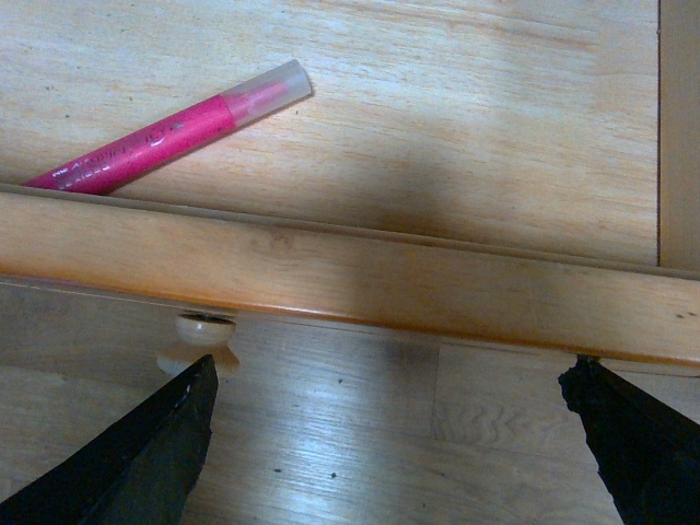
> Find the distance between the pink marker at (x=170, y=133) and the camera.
About 15.7 cm
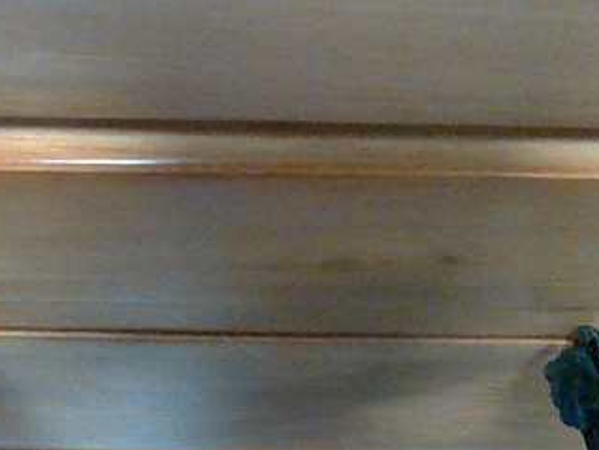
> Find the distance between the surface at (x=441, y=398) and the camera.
About 12.2 cm
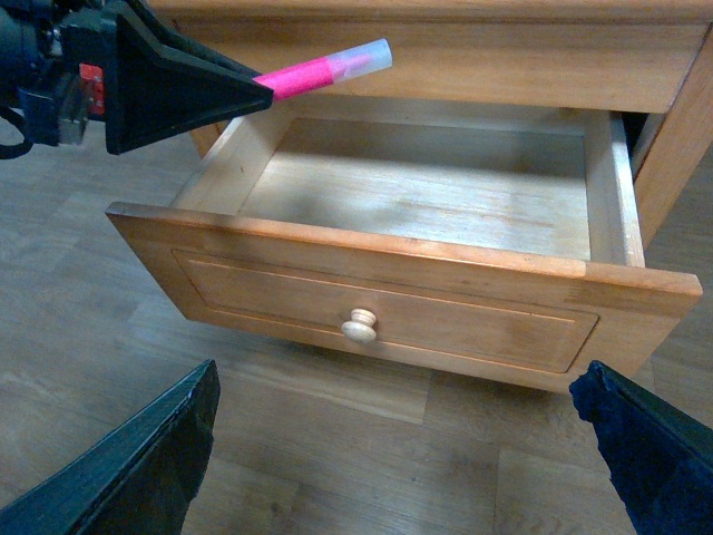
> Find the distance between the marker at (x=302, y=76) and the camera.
About 24.2 cm
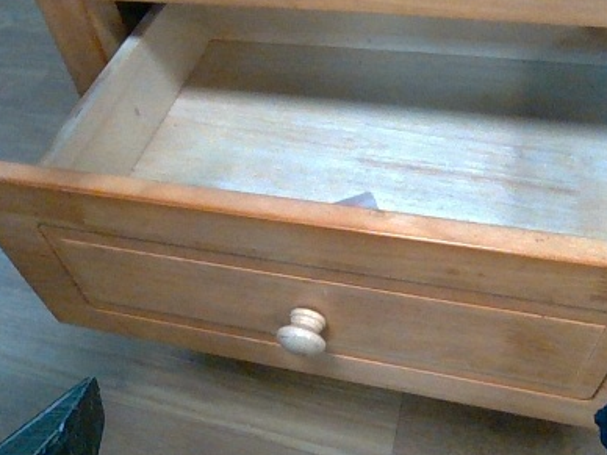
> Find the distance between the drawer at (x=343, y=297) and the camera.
About 30.0 cm
